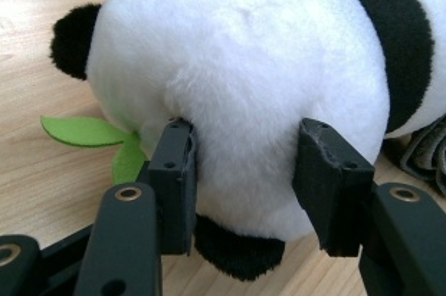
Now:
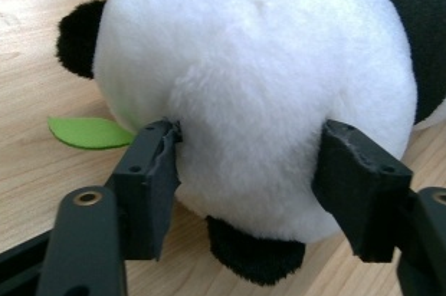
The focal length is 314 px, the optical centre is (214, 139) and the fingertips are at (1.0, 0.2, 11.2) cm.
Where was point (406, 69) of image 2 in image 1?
[379, 80]
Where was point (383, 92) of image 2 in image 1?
[357, 101]
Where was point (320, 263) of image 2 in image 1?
[298, 261]
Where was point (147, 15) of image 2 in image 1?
[140, 20]
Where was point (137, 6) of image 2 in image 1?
[131, 12]
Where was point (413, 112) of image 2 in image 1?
[385, 120]
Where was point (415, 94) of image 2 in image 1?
[387, 103]
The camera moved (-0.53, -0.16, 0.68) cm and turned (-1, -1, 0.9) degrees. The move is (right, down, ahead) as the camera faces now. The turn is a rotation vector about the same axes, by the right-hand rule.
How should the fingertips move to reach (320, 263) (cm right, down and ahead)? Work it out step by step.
In image 1: (298, 261)
Lens distortion: small
With the camera's turn undone = (298, 261) rotated by (1, 1, -0.9) degrees = (305, 254)
Shift in x = 305 - 320 = -15 px
Pixels from centre = 305 - 214 = 91 px
Depth = (focal length * move right - pixels from centre * move ahead) / shift = (314 * (-0.53) - 91 * 0.68) / (-15) = (-166.42 - 61.88) / (-15) = -228.3 / (-15) = 15.2 cm
Right of the camera = (x - centre x) * depth / focal length = (320 - 214) * 15.2 / 314 = 5.1 cm
Down from the camera = (y - centre y) * depth / focal length = (263 - 139) * 15.2 / 314 = 6.0 cm
Offset = (right, down, depth) - fingertips = (5.1, 6.0, 15.2) - (1.0, 0.2, 11.2) = (4.1, 5.8, 4.0) cm
Between the fingers? no
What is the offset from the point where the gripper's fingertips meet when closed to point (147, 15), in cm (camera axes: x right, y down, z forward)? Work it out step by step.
In image 1: (140, 20)
Lens distortion: small
With the camera's turn undone = (140, 20) rotated by (1, 1, -0.9) degrees = (143, 15)
Shift in x = 143 - 147 = -4 px, too small to triangulate
Depth by eye ≈ 9.6 cm
Right of the camera = (x - centre x) * depth / focal length = (147 - 214) * 9.6 / 314 = -2.0 cm
Down from the camera = (y - centre y) * depth / focal length = (15 - 139) * 9.6 / 314 = -3.8 cm
Offset = (right, down, depth) - fingertips = (-2.0, -3.8, 9.6) - (1.0, 0.2, 11.2) = (-3.0, -4.0, -1.6) cm
Between the fingers? no
